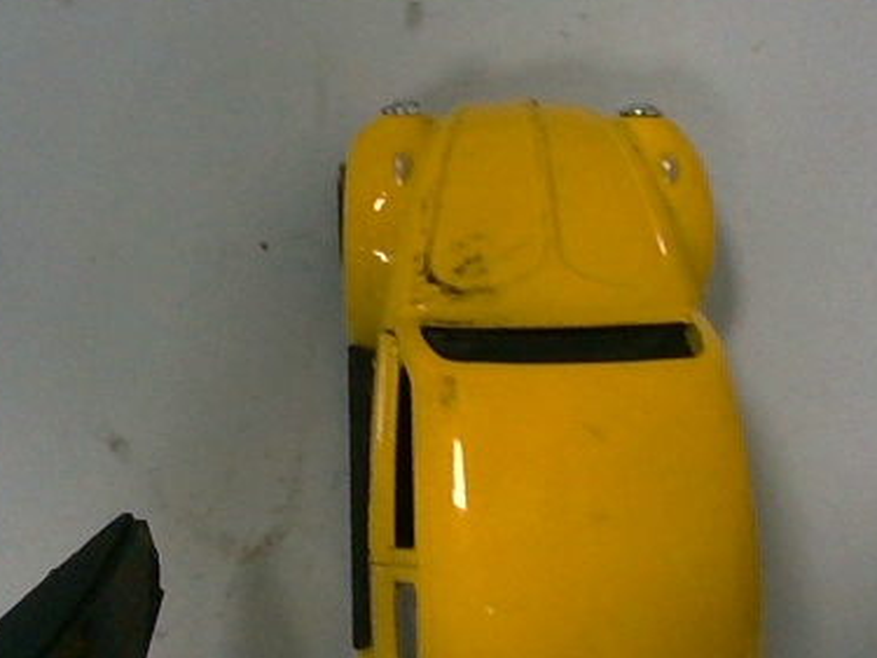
The distance from the fingertips to the car is 0.6 in.
